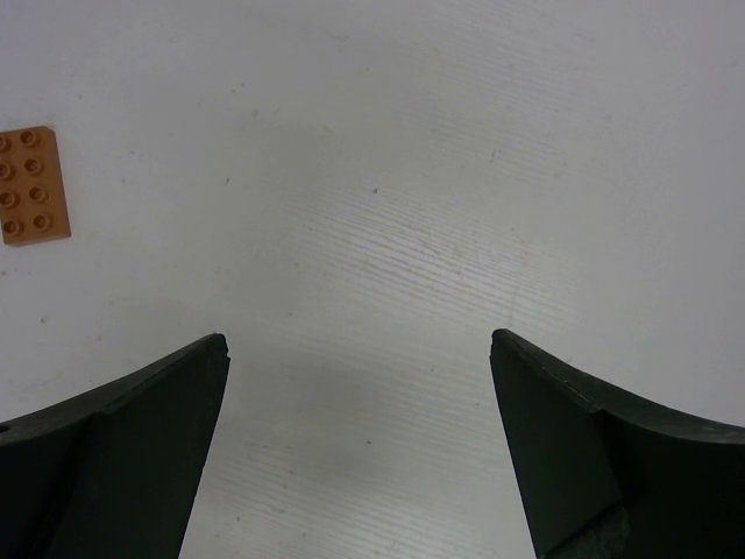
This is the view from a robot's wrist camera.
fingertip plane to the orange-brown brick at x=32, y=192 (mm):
120
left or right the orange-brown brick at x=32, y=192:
left
